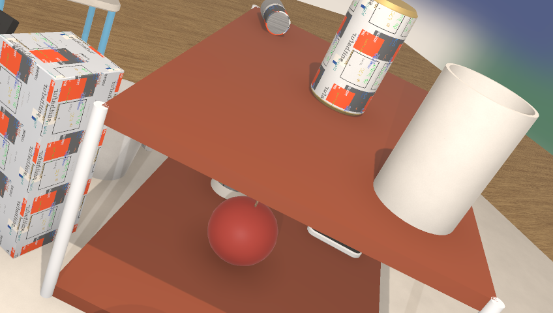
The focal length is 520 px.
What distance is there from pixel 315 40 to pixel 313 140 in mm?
332

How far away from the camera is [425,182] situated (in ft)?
1.302

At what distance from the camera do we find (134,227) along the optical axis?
21.76 inches

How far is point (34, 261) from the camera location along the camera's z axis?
0.482 meters

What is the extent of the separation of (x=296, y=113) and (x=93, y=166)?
7.79 inches

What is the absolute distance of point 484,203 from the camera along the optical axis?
1042 mm

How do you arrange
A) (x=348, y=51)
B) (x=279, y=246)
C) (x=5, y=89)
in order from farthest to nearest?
(x=279, y=246)
(x=348, y=51)
(x=5, y=89)

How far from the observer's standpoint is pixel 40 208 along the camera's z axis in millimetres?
462

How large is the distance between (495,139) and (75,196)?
31.4 centimetres

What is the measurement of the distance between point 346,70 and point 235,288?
250mm

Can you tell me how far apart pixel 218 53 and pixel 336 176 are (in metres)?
0.206

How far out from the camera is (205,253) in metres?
0.564

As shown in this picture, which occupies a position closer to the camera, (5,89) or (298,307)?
(5,89)

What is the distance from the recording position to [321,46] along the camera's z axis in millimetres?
745

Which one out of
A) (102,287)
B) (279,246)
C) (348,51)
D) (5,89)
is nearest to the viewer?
(5,89)

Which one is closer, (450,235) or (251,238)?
(450,235)

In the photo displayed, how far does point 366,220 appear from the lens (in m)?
0.389

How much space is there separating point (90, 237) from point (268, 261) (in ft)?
0.639

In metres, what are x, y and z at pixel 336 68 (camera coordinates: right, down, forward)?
(0.062, -0.090, 0.535)

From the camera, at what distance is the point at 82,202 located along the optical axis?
0.511m

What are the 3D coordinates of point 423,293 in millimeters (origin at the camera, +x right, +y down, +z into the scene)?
(196, 182, 697)

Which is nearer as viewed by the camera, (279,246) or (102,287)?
(102,287)

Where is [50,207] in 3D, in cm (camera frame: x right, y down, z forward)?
(-20.5, 4.6, 47.4)
